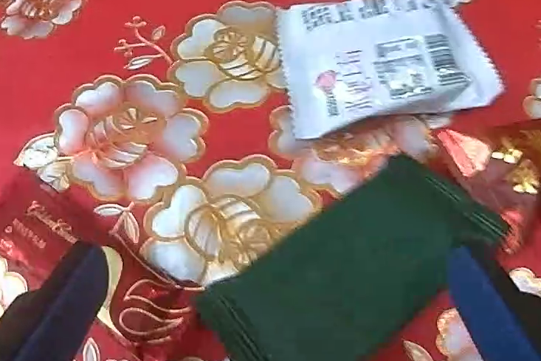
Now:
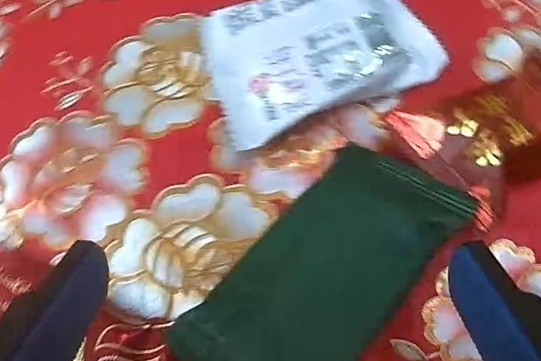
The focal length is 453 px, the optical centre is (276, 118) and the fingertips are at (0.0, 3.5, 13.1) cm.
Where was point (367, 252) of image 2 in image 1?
[402, 251]
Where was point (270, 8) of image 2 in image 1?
[347, 12]
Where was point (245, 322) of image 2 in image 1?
[271, 301]
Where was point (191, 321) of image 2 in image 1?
[219, 291]
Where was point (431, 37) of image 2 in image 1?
[490, 67]
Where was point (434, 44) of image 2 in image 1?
[492, 74]
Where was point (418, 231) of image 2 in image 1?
[447, 244]
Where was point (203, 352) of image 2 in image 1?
[225, 323]
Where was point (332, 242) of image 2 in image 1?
[372, 236]
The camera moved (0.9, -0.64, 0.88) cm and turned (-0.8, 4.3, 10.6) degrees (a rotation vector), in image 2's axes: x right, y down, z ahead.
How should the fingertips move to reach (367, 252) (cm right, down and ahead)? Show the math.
In image 1: (402, 251)
Lens distortion: small
Corrected for the turn = (402, 251) rotated by (0.8, -4.3, -10.6) degrees = (387, 220)
Shift in y = 220 - 252 = -32 px
Pixels from centre = 220 - 118 = 102 px
Depth = (focal length * move down - pixels from centre * move ahead) / shift = (453 * (-0.64) - 102 * 0.88) / (-32) = (-289.92 - 89.76) / (-32) = -379.68 / (-32) = 11.9 cm
Right of the camera: about 2.5 cm
Down from the camera: about 3.7 cm
Offset = (right, down, depth) - fingertips = (2.5, 3.7, 11.9) - (0.0, 3.5, 13.1) = (2.5, 0.2, -1.2) cm
If I closed now, would that point be between the fingertips? maybe
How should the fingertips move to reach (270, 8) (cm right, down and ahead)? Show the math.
In image 1: (347, 12)
Lens distortion: small
Corrected for the turn = (347, 12) rotated by (0.8, -4.3, -10.6) degrees = (292, -2)
Shift in x = 292 - 270 = 22 px
Pixels from centre = 292 - 276 = 16 px
Depth = (focal length * move right - pixels from centre * move ahead) / shift = (453 * 0.9 - 16 * 0.88) / 22 = (407.7 - 14.08) / 22 = 393.62 / 22 = 17.9 cm
Right of the camera = (x - centre x) * depth / focal length = (270 - 276) * 17.9 / 453 = -0.2 cm
Down from the camera = (y - centre y) * depth / focal length = (8 - 118) * 17.9 / 453 = -4.3 cm
Offset = (right, down, depth) - fingertips = (-0.2, -4.3, 17.9) - (0.0, 3.5, 13.1) = (-0.2, -7.8, 4.8) cm
If I closed now, would that point be between the fingertips? no
